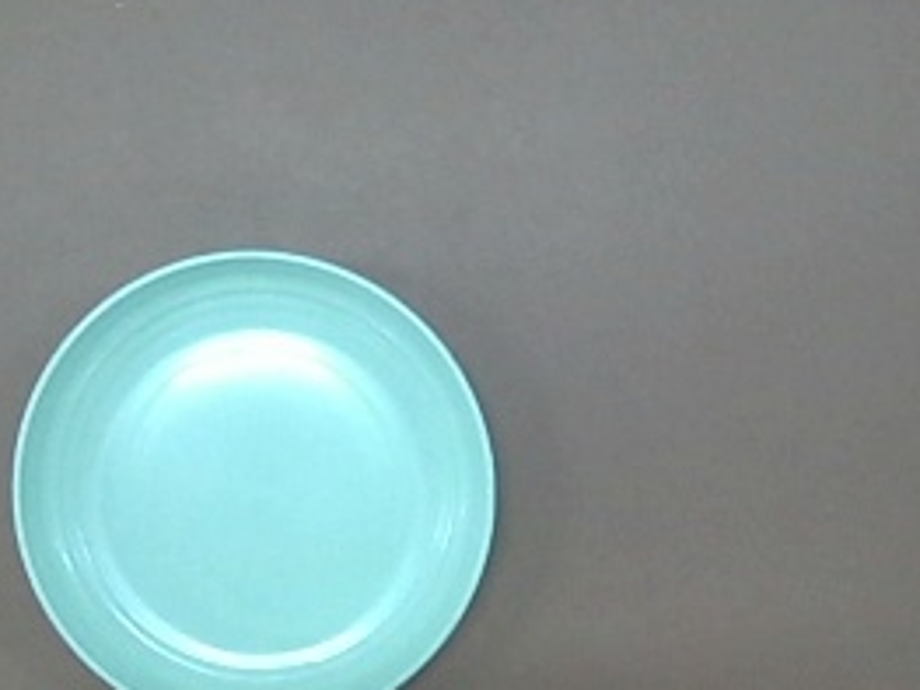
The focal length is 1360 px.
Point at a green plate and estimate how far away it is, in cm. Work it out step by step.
Pixel: (250, 492)
Edges: (12, 493), (494, 493)
Size in pixels = 494 - 12 = 482 px
Real size: about 19.7 cm
Distance from the camera = focal length * real size / size in pixels = 1360 * 19.7 / 482 = 55.6 cm
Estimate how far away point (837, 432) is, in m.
0.575
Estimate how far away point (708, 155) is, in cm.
56.4
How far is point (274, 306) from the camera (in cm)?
55.8
